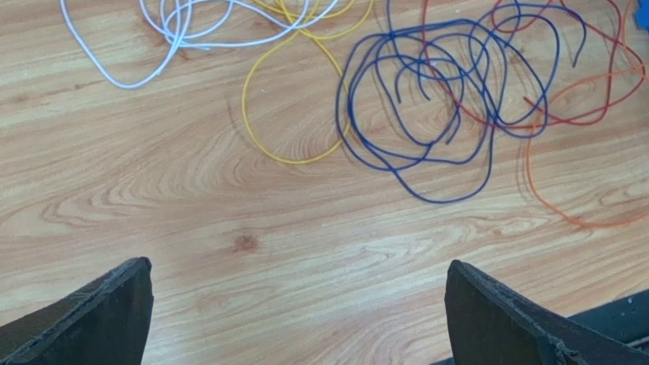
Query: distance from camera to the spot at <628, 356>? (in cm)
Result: about 8.9 centimeters
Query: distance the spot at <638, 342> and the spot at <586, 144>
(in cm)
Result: about 15.7 centimeters
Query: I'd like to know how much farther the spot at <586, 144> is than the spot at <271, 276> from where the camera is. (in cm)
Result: about 7.2 centimeters
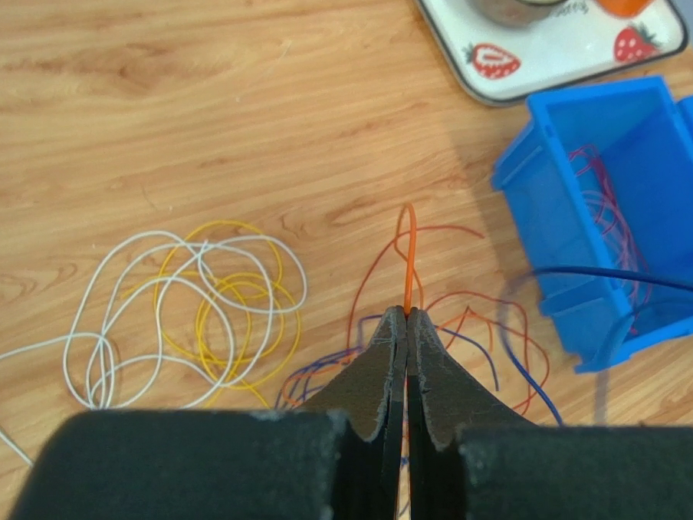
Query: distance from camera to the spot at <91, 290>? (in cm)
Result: about 41.9 centimeters
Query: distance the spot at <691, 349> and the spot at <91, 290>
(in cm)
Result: about 57.2 centimeters
